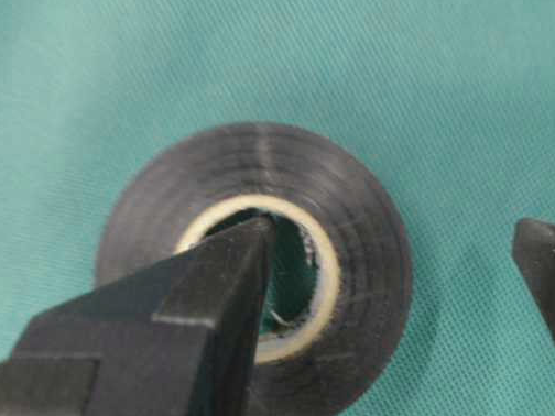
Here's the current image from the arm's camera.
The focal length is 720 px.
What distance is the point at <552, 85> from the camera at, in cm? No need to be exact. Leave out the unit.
18

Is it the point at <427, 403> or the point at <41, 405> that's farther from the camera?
point at <427, 403>

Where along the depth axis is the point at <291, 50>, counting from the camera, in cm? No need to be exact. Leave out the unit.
17

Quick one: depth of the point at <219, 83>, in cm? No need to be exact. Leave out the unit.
17

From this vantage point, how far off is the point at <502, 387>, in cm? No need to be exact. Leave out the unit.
18

